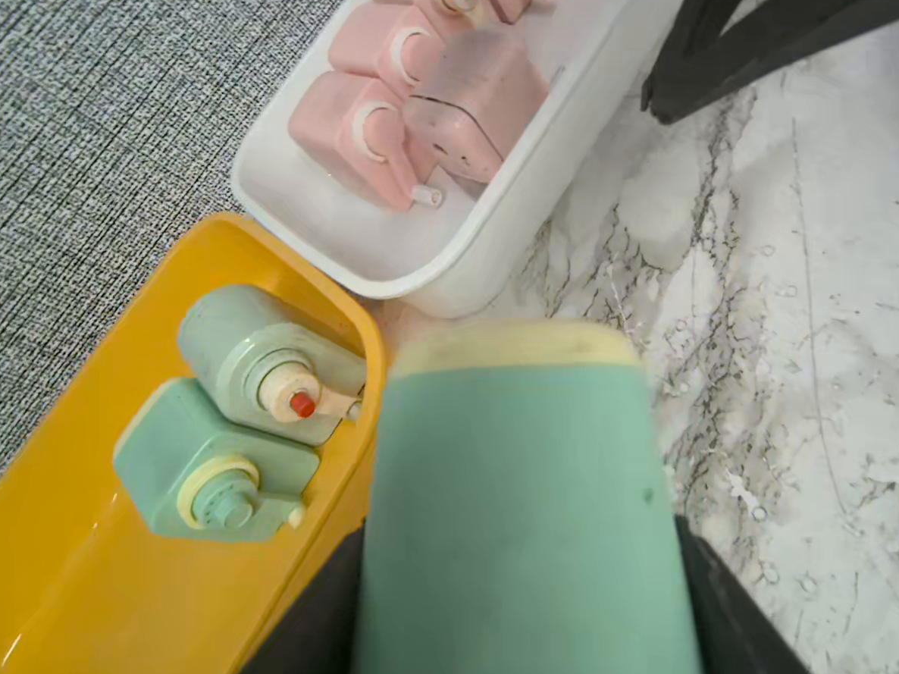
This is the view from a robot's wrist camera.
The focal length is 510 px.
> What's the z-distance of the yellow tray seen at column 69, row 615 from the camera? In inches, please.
~13.2 inches
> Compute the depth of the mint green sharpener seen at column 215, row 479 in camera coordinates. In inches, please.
~9.5 inches
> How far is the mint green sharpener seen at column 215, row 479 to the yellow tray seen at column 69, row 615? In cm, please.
~21.6 centimetres
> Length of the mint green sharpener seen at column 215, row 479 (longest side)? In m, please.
~0.092 metres
